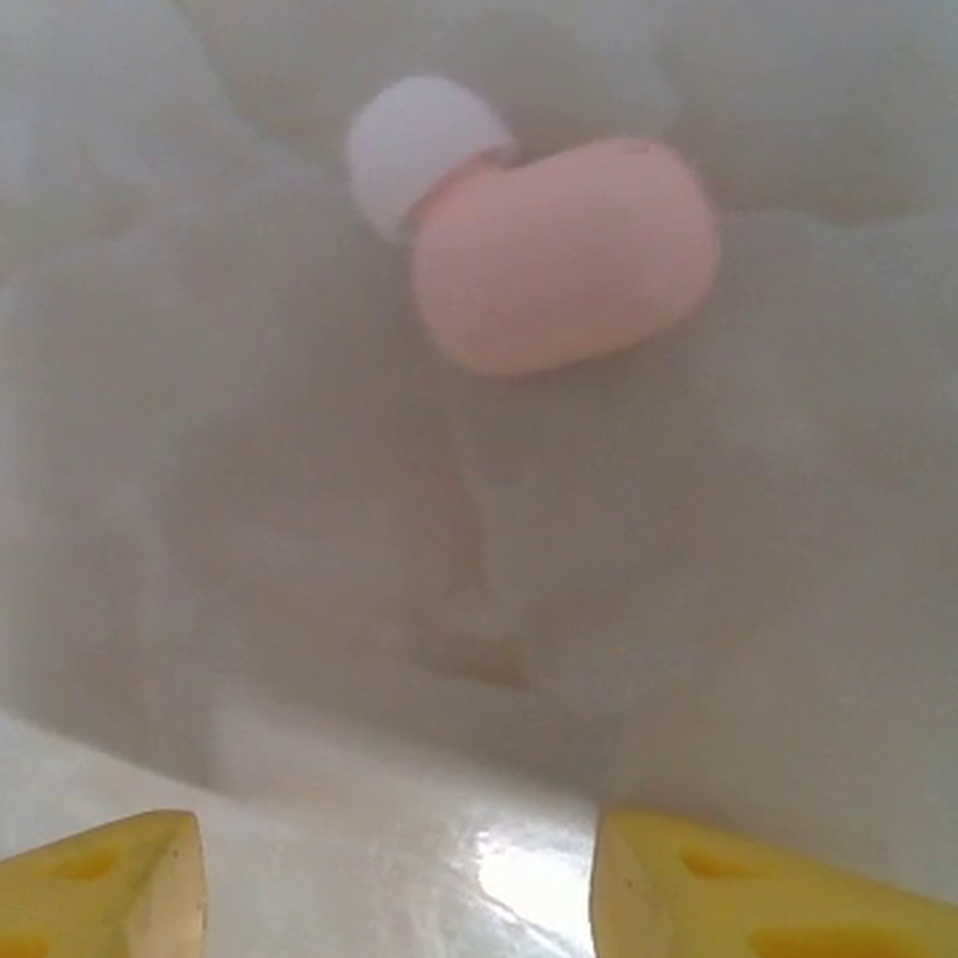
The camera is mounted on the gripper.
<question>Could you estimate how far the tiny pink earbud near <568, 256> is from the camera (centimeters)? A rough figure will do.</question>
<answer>Approx. 8 cm</answer>
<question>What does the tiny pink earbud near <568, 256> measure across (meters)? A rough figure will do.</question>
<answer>Approx. 0.02 m</answer>
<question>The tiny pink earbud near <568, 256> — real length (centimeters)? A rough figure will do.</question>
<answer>Approx. 3 cm</answer>
